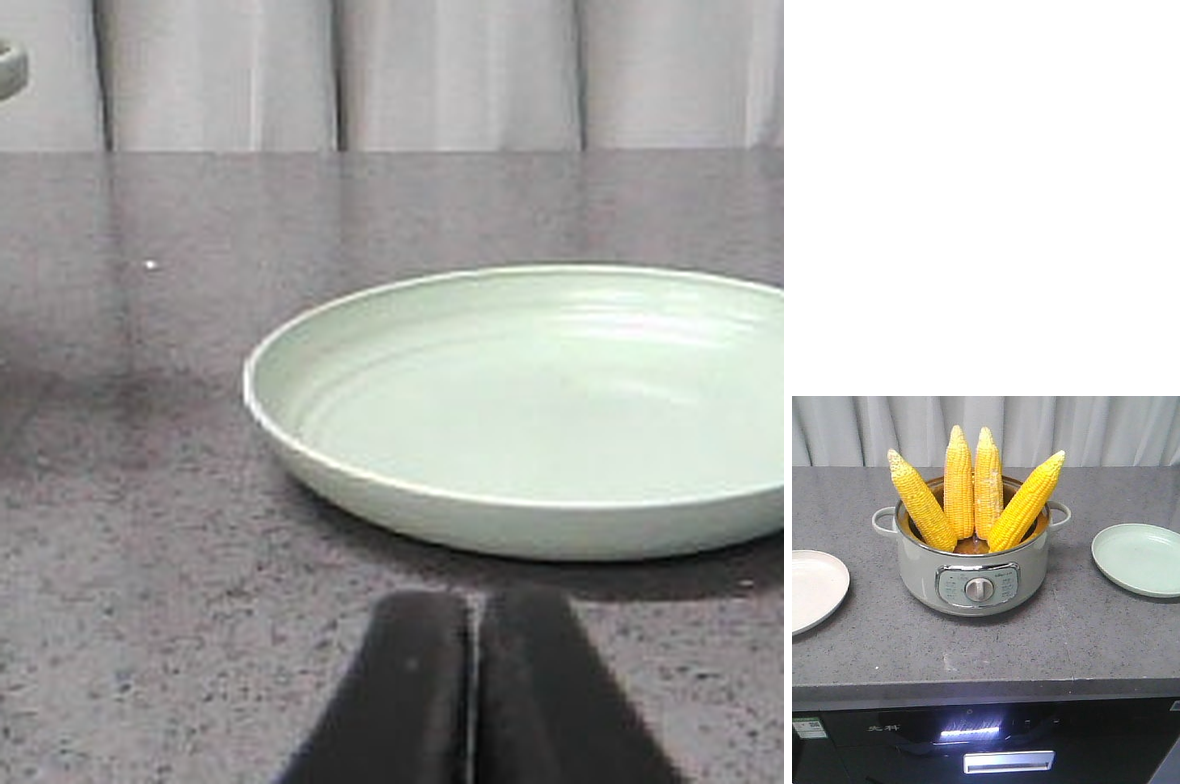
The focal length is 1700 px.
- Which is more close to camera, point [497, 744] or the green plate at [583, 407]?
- Point [497, 744]
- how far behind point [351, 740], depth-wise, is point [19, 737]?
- Roughly 0.285 metres
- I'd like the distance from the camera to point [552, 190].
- Roughly 0.810 metres
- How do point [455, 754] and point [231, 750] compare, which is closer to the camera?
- Point [455, 754]
